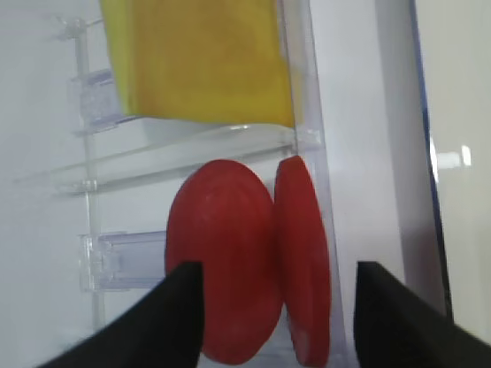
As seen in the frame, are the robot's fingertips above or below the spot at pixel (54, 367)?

The robot's fingertips appear above the spot at pixel (54, 367) in the frame.

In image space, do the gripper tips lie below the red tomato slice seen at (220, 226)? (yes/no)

Yes.

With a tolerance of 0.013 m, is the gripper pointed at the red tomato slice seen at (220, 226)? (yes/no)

No.

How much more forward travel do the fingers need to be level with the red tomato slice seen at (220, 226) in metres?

About 0.060 m, forward only.

